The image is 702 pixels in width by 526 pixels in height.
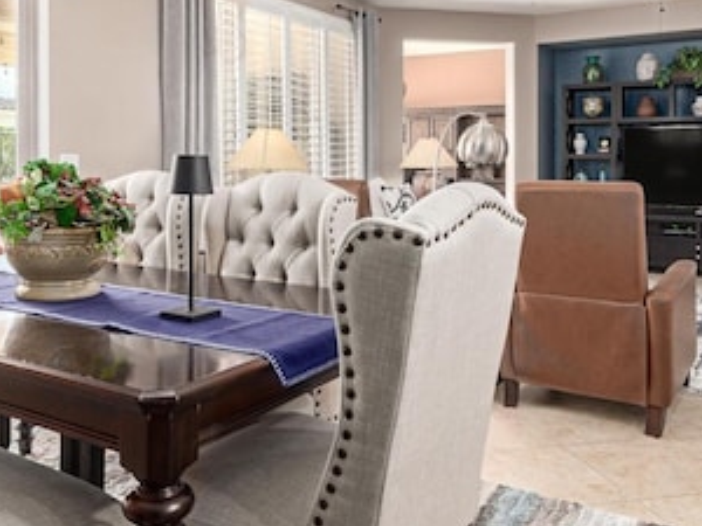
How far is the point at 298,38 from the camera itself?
6.02 m

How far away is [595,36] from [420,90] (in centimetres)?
379

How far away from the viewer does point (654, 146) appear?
7.28m

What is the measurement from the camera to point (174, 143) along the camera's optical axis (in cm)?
446

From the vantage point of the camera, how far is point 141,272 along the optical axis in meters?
2.32

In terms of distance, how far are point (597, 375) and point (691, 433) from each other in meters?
0.42

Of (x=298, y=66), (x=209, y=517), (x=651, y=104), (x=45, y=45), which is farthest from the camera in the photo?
(x=651, y=104)

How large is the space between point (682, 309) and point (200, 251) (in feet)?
6.65

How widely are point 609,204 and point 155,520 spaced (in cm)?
228

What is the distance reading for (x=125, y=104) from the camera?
417 centimetres

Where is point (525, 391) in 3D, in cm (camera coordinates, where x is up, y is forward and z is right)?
(-59, 373, 82)

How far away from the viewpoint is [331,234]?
2.17 m

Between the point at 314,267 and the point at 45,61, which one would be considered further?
the point at 45,61

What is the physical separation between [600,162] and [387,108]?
2.31 m

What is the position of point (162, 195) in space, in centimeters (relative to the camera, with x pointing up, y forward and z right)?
(24, 261, -67)

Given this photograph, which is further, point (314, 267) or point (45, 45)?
point (45, 45)

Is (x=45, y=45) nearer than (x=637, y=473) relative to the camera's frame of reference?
No

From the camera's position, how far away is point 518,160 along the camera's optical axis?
7.70 meters

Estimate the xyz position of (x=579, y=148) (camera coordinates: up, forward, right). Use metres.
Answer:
(1.19, 7.73, 2.31)

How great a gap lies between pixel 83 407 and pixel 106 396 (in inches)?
2.5

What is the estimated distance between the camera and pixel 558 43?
7.55m

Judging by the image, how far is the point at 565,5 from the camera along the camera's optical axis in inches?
279

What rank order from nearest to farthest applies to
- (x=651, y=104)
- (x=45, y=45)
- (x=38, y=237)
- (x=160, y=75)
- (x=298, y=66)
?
(x=38, y=237), (x=45, y=45), (x=160, y=75), (x=298, y=66), (x=651, y=104)
